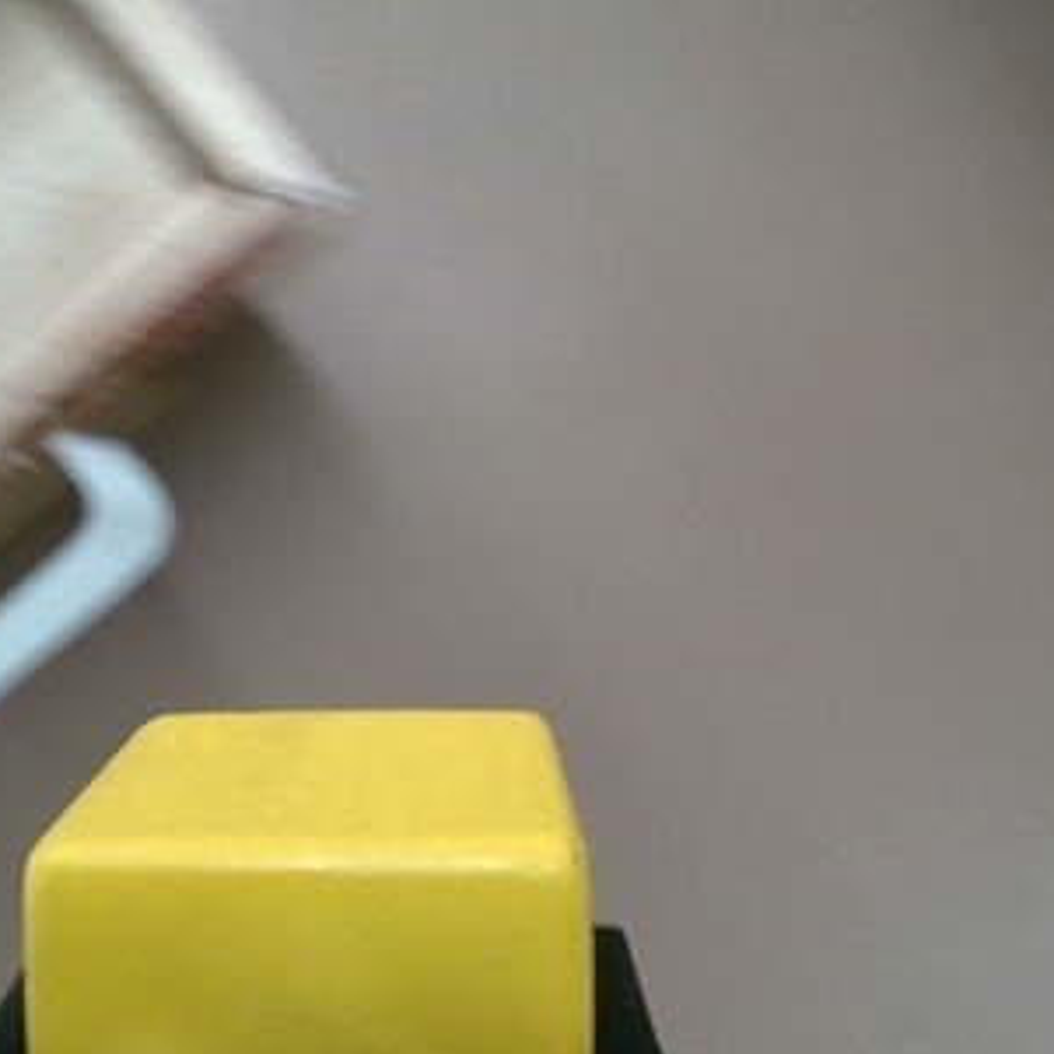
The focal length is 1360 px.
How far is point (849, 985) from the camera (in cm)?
52.0
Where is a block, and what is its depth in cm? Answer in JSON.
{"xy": [306, 922], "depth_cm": 11.6}
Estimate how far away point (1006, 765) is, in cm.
52.3
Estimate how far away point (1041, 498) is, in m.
0.523
